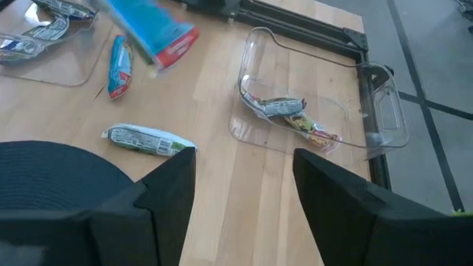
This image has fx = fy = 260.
Input: Need to align with the held blue bar @ column 144, row 27: what's my horizontal and vertical correction? Roughly is fine.
Output: Left by 6 centimetres, up by 6 centimetres
Input: How far does the TCP still need to travel forward to reach the level of the held blue bar @ column 144, row 27? Roughly is fine.
Output: 8 centimetres
